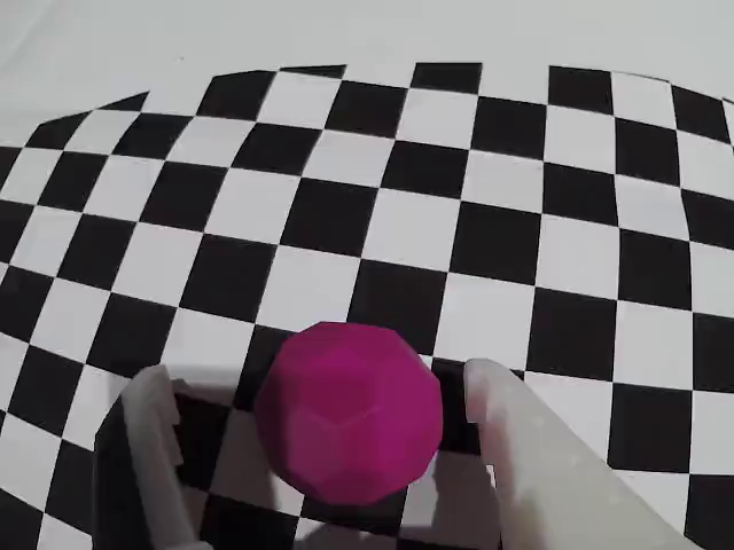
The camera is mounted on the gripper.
Prompt: checking depth order, the spot at pixel (513, 156) or the spot at pixel (622, 312) nearer the camera? Use a full sentence.
Response: Weighing the spot at pixel (513, 156) against the spot at pixel (622, 312) for camera distance, the nearer is the spot at pixel (622, 312).

Prompt: Estimate the distance from the camera to the spot at pixel (278, 102). Use a full sentence.
Response: The distance between the lens and the spot at pixel (278, 102) is 17.2 centimeters.

Prompt: Under 30 centimeters from the camera, the spot at pixel (294, 156)?
Response: Yes.

Prompt: Say the depth of the spot at pixel (660, 465). Use a full sentence.
Response: The range from the camera to the spot at pixel (660, 465) is 11.9 centimeters.

Prompt: Seen from the camera, which is farther off, the spot at pixel (312, 423) or the spot at pixel (256, 211)? Use a full sentence.
Response: As for the spot at pixel (312, 423) and the spot at pixel (256, 211), the farther away is the spot at pixel (256, 211).

Prompt: I want to know how far the spot at pixel (278, 102) is from the spot at pixel (294, 156). Use a full sentence.
Response: In the real scene, the spot at pixel (278, 102) and the spot at pixel (294, 156) are separated by 2.3 centimeters, point to point.

